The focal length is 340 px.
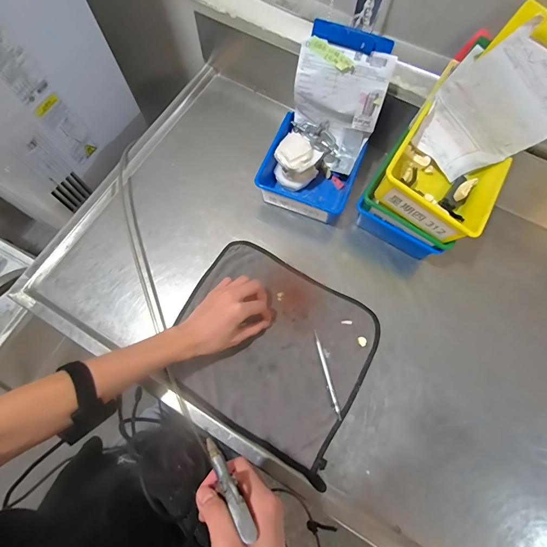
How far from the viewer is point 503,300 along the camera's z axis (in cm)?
57.0

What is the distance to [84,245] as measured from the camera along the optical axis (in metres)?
0.598

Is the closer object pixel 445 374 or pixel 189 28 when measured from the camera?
pixel 445 374

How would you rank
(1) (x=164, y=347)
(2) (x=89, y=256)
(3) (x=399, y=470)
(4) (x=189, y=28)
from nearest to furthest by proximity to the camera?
(1) (x=164, y=347) → (3) (x=399, y=470) → (2) (x=89, y=256) → (4) (x=189, y=28)

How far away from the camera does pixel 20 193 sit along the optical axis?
66.1cm

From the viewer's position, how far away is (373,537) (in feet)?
1.547

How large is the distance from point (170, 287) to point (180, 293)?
20 mm

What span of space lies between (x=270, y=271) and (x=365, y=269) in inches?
6.54

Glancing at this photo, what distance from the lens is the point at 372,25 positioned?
1.764 ft

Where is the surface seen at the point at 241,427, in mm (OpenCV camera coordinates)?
(-47, 229, 499)

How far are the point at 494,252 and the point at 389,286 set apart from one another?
20.7 cm

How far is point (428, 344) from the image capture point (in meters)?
0.543

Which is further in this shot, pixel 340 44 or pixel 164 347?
pixel 340 44

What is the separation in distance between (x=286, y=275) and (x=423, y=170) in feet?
0.913

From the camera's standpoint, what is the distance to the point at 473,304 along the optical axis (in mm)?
566

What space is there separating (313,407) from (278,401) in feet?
0.177

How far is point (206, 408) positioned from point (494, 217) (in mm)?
621

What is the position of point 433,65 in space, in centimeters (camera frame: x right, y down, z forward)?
(24.7, -32.1, 51.9)

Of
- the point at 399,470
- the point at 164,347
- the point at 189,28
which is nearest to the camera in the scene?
the point at 164,347

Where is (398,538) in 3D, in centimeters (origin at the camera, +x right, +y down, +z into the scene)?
(17.2, 36.6, 46.4)

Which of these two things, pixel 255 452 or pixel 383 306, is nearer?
pixel 255 452

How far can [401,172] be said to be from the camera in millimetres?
535

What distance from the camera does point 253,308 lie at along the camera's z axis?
19.10 inches
